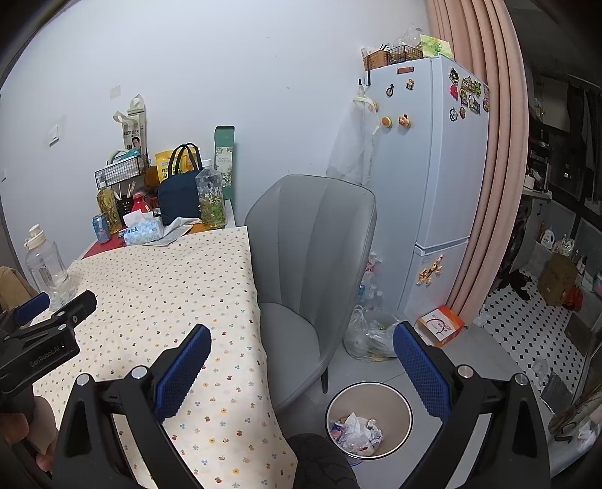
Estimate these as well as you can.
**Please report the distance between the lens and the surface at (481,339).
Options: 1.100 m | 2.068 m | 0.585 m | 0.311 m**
1.100 m

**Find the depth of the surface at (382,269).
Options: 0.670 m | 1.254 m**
1.254 m

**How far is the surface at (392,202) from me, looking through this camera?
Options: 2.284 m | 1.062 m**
1.062 m

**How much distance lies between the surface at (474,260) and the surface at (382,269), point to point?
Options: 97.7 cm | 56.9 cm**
56.9 cm

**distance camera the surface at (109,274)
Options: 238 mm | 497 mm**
497 mm

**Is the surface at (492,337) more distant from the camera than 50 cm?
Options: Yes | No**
Yes

